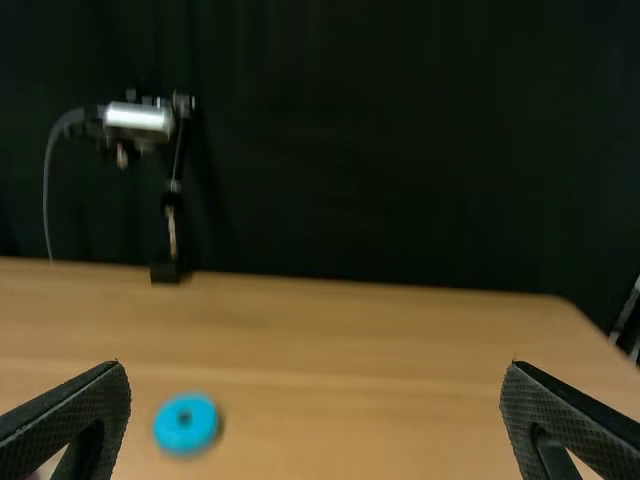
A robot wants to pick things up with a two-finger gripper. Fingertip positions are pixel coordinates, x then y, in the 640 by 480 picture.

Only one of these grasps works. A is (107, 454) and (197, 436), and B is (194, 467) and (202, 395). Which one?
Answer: B

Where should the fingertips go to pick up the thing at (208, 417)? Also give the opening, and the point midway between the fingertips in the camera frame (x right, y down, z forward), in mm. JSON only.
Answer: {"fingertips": [[143, 439], [227, 419]], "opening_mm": 82, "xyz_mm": [-129, 191, 392]}

